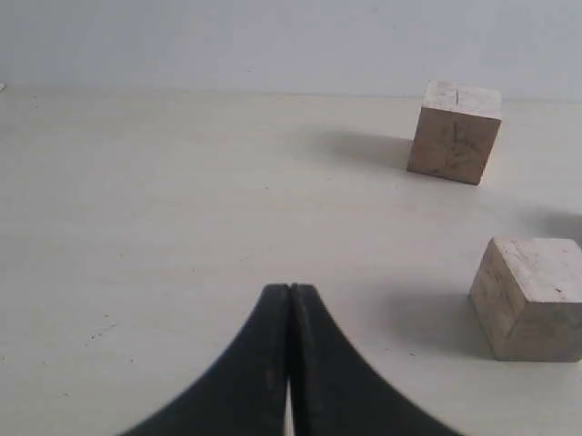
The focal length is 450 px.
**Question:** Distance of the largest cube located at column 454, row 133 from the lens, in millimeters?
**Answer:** It's 454 millimeters away.

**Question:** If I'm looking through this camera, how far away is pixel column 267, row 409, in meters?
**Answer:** Looks like 0.064 meters.

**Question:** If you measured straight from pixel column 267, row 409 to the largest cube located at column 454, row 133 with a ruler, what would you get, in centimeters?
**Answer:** Just about 43.6 centimeters.

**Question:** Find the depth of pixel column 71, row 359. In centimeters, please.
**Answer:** I'd say 29.8 centimeters.

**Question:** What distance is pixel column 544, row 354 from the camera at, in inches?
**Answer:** Roughly 11.4 inches.

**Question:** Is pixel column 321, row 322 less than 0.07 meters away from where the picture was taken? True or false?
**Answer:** False.

